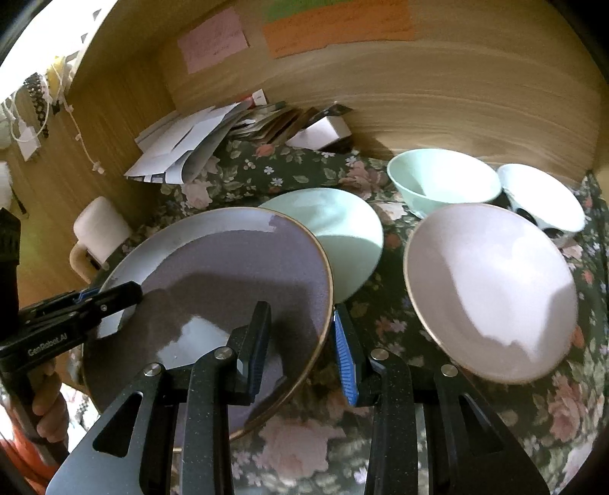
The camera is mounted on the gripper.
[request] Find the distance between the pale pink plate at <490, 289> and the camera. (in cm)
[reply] It's roughly 15.5 centimetres from the lens.
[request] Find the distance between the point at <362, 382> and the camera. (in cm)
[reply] It's roughly 6.7 centimetres from the lens.
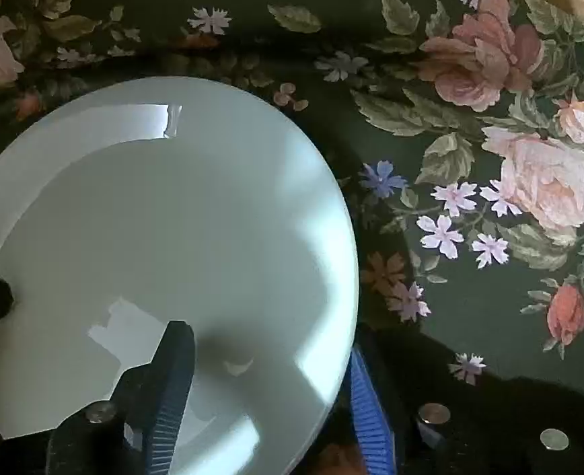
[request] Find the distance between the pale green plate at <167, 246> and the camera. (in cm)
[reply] It's roughly 13.3 centimetres from the lens.
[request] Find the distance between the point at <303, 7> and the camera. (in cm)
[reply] It's roughly 14.4 centimetres from the lens.
